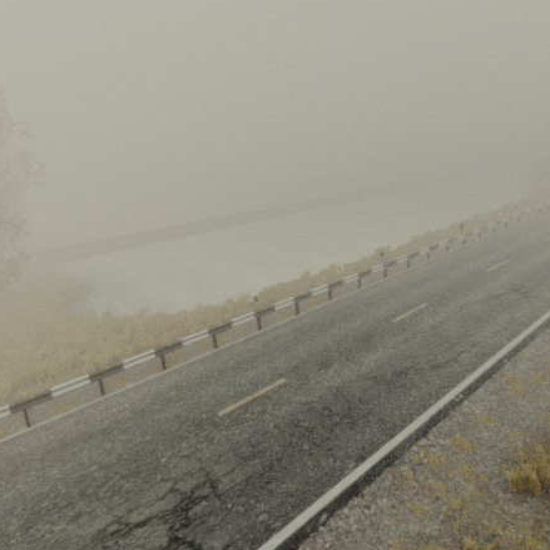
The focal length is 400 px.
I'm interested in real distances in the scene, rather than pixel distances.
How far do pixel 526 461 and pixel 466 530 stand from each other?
7.41ft

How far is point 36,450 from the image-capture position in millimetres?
10038

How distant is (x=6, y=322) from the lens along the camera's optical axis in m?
20.0

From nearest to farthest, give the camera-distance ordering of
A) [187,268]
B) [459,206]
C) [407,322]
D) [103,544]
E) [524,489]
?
1. [103,544]
2. [524,489]
3. [407,322]
4. [187,268]
5. [459,206]

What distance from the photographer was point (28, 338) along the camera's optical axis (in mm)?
17966

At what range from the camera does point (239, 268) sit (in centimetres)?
2881

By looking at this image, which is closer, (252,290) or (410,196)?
(252,290)

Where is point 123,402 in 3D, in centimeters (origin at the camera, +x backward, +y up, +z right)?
(-1173, -360, -435)

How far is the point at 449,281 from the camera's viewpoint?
60.5 feet

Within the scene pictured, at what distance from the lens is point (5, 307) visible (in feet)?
72.5

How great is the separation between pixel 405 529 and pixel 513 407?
4.55 metres

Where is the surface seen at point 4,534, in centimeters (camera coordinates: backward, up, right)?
(-768, -471, -497)

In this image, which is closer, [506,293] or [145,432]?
[145,432]

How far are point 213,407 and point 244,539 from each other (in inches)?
156

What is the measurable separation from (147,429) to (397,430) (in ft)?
19.8

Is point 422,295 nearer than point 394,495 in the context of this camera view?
No

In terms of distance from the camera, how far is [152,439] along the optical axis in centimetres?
987

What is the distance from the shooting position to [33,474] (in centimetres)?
917

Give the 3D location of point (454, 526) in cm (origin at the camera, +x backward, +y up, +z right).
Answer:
(-721, -419, 300)

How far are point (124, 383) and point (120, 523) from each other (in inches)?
234

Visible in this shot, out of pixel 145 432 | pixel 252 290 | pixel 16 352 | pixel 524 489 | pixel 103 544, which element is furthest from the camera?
pixel 252 290

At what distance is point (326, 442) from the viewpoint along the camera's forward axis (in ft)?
30.1

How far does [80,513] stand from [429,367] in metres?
9.06
